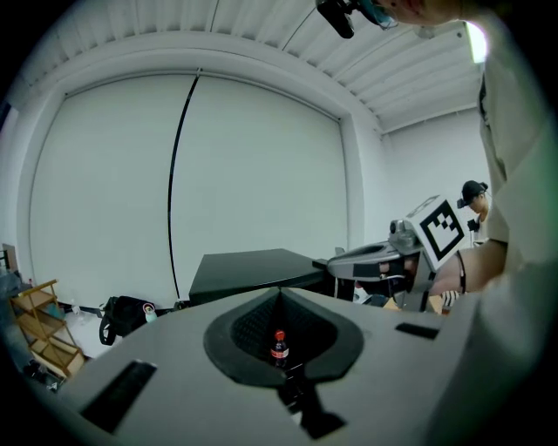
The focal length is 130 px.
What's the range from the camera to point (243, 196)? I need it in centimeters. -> It's 95.0 cm away.
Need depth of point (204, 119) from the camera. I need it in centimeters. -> 79.3 cm or so.
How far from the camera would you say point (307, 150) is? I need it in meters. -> 1.214 m, roughly.
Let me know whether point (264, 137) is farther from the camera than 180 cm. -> no
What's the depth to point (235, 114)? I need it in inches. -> Looks like 35.3 in.
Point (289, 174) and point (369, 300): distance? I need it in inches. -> Roughly 74.9 in in a straight line.
